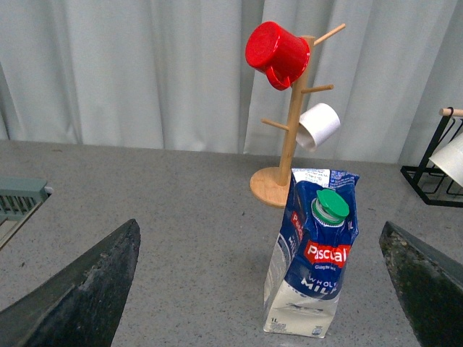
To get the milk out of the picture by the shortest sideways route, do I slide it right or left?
Right.
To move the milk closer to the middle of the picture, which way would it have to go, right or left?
Left.
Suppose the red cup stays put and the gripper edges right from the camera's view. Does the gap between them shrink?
Yes.
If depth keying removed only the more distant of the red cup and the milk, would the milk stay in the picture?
Yes.
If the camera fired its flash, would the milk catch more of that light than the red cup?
Yes.
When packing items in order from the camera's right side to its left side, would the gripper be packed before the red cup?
No.
